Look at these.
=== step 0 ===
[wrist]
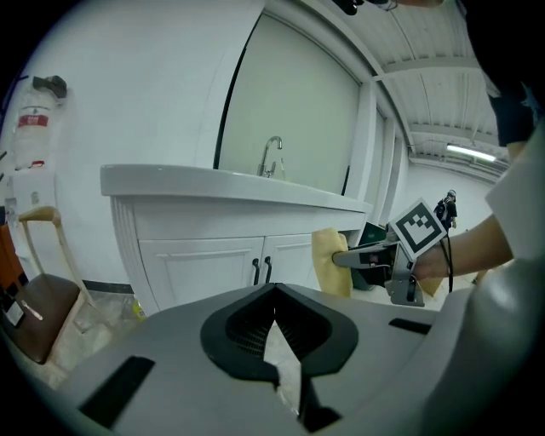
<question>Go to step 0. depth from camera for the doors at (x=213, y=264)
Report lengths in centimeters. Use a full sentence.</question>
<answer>Along the camera's viewing axis, the doors at (x=213, y=264) are 28.9 centimetres out.</answer>
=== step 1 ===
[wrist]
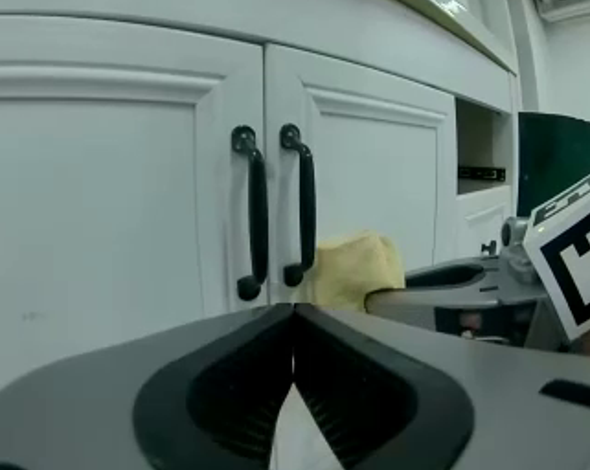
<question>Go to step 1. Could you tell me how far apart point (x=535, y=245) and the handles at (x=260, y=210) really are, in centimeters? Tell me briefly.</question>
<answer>Straight-line distance, point (x=535, y=245) to the handles at (x=260, y=210): 16.3 centimetres.</answer>
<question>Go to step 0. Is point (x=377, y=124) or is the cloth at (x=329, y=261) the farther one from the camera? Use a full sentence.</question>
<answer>Measured from the camera, the farther of point (x=377, y=124) and the cloth at (x=329, y=261) is point (x=377, y=124).</answer>
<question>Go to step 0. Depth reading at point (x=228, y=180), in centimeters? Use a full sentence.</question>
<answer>The camera depth at point (x=228, y=180) is 21.6 centimetres.</answer>
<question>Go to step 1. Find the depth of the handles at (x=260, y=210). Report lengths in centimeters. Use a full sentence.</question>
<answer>The estimated depth of the handles at (x=260, y=210) from the camera is 17.5 centimetres.</answer>
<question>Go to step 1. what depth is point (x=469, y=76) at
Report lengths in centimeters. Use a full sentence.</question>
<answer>Seen from the camera, point (x=469, y=76) lies at a depth of 34.6 centimetres.</answer>
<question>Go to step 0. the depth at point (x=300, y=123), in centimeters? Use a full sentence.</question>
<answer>From where the picture was taken, point (x=300, y=123) is about 94.4 centimetres away.</answer>
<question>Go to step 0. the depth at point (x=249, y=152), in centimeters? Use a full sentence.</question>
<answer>The distance between the lens and point (x=249, y=152) is 83.8 centimetres.</answer>
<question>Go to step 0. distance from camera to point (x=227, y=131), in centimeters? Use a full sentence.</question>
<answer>The camera sees point (x=227, y=131) at a depth of 72.6 centimetres.</answer>
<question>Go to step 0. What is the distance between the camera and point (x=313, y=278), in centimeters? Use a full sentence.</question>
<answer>Seen from the camera, point (x=313, y=278) lies at a depth of 54.4 centimetres.</answer>
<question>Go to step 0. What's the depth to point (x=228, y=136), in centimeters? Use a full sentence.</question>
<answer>Looking through the camera, point (x=228, y=136) is about 74.1 centimetres away.</answer>
